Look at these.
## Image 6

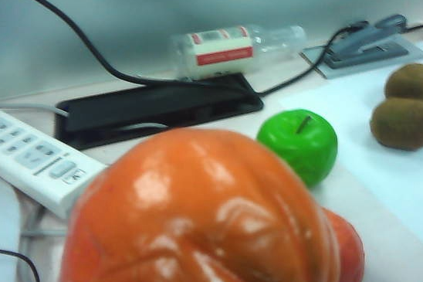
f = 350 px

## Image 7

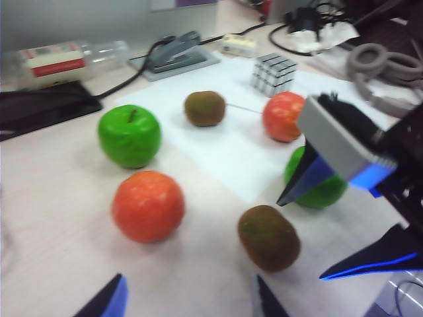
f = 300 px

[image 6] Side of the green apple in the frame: right.
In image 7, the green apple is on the left.
